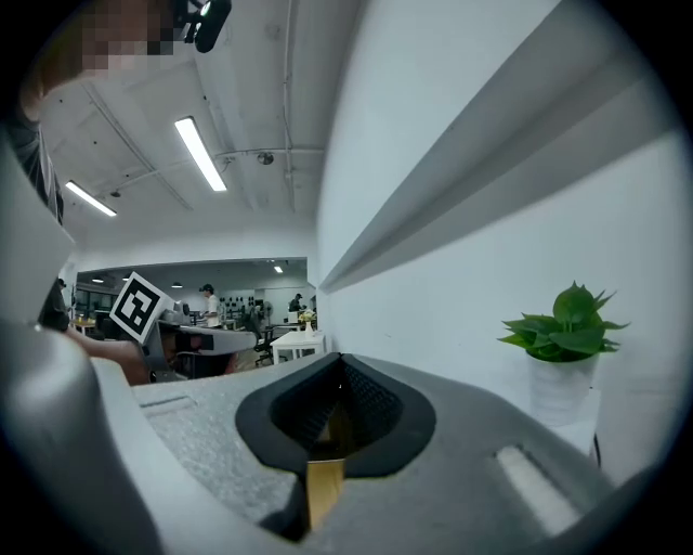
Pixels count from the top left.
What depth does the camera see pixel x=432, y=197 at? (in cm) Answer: 43.5cm.
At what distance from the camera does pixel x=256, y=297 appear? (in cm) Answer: 436.7cm.
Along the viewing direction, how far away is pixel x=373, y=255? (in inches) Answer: 37.3in.
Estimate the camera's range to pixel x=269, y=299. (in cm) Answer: 443.0cm.
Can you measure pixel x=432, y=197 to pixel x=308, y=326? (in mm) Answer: 2036mm.
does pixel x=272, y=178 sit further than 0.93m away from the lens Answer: Yep.
